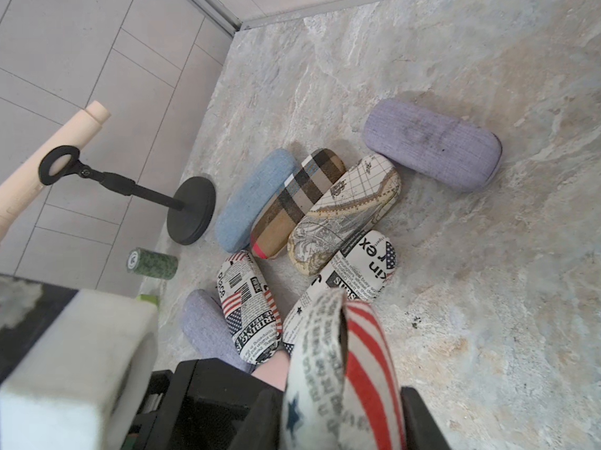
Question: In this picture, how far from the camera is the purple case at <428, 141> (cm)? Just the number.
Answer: 37.2

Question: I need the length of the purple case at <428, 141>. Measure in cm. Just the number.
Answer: 16.0

